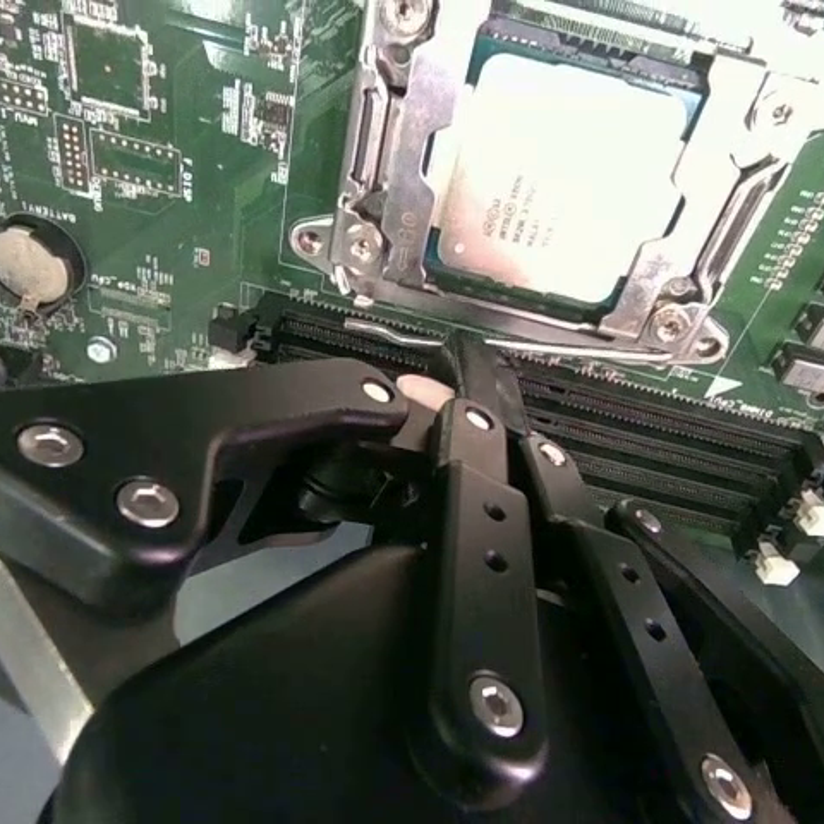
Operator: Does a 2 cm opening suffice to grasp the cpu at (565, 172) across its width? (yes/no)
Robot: No
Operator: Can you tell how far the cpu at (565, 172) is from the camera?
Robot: About 13.1 cm
